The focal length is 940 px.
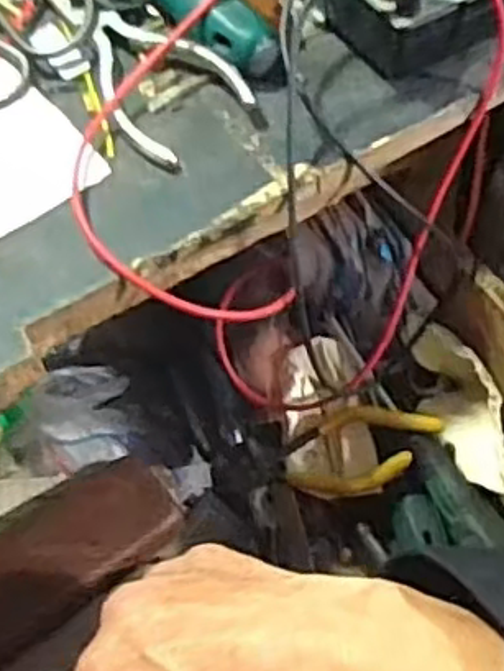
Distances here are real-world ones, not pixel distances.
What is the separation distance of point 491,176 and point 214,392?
0.660ft

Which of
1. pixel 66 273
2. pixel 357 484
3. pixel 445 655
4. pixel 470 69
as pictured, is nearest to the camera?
pixel 445 655

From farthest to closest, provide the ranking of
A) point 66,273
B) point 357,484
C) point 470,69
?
1. point 357,484
2. point 470,69
3. point 66,273

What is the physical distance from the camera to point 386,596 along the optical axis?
1.136ft

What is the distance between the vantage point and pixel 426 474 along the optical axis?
47.8 cm

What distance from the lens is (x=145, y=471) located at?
499 millimetres

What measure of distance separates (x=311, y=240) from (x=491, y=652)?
26.4cm

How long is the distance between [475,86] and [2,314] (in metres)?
0.231

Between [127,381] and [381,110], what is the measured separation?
21.1cm

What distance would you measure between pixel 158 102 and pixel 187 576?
0.209 m

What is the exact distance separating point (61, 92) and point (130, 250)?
10.1 cm

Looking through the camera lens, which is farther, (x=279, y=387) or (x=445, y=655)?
(x=279, y=387)

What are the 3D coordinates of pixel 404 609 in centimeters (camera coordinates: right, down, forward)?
(5.5, 9.8, 34.2)

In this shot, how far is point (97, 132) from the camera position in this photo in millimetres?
413

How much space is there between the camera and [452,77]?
42.2cm

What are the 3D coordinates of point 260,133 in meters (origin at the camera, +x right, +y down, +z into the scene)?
(0.004, -0.090, 0.417)

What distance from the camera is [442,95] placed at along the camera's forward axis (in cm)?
42.3

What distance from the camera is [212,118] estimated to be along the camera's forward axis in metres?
0.423

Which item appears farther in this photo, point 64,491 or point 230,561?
point 64,491

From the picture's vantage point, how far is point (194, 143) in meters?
0.416

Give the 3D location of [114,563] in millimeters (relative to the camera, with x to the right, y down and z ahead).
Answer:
(-67, 112, 468)

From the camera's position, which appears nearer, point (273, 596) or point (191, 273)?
point (273, 596)

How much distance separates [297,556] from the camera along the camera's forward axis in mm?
499
